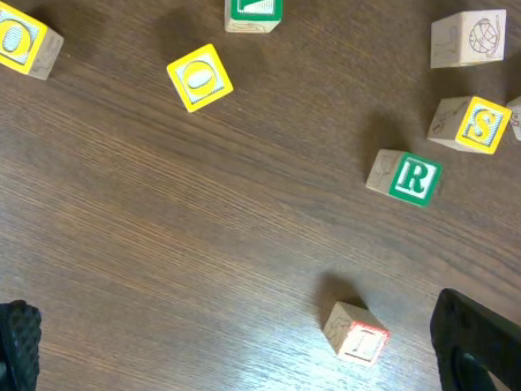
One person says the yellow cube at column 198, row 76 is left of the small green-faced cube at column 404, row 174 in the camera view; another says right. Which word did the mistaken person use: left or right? right
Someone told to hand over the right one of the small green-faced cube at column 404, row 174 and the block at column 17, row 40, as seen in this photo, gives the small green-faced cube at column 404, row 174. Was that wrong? no
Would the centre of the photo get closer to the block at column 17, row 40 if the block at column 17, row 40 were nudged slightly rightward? yes
